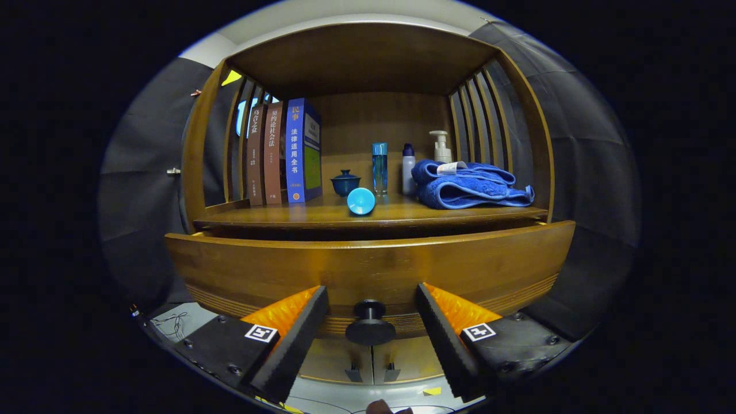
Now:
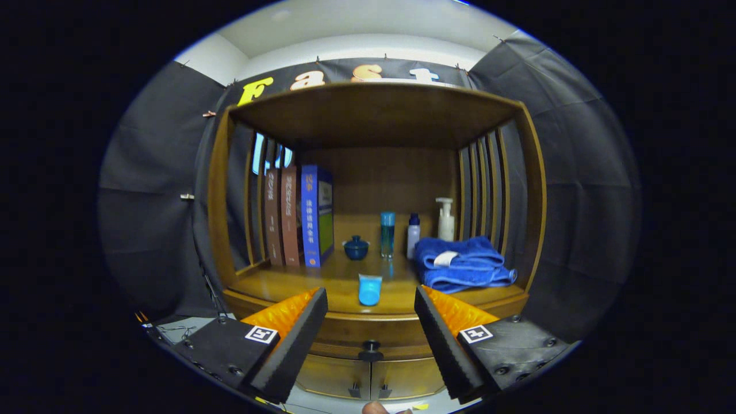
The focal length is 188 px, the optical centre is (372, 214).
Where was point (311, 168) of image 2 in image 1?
[298, 101]
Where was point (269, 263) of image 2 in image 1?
[248, 202]
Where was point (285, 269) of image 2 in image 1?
[265, 206]
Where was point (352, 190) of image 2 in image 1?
[340, 131]
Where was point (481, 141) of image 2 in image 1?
[470, 82]
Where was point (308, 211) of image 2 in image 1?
[293, 140]
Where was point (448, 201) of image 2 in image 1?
[443, 133]
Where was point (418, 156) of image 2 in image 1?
[408, 99]
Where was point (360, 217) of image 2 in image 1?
[350, 156]
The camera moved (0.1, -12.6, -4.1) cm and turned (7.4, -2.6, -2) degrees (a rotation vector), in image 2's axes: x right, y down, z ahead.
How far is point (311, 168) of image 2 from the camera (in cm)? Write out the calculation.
Same point in image 1: (298, 101)
Lens distortion: too large to triangulate
Estimated depth ≈ 40.7 cm
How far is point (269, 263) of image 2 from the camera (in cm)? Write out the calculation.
Same point in image 1: (248, 202)
Lens distortion: too large to triangulate
Estimated depth ≈ 40.1 cm
